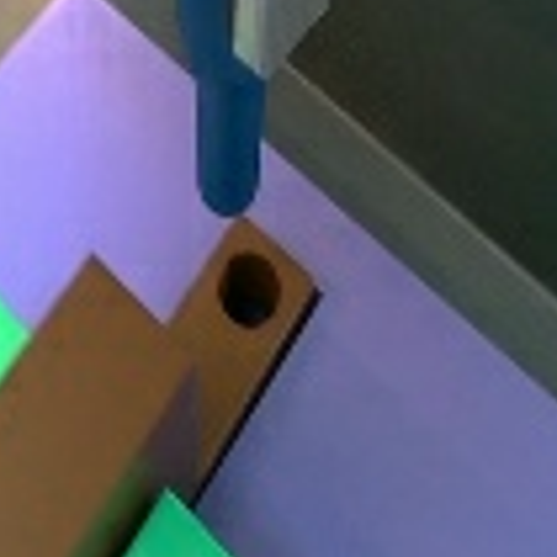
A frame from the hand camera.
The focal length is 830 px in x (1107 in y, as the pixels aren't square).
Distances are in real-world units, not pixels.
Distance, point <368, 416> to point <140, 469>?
10.1 centimeters
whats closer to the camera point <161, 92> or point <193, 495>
point <193, 495>
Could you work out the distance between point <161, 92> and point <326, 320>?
8.5 centimeters
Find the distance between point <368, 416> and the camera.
26.0 centimeters
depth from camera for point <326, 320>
26.8 centimeters
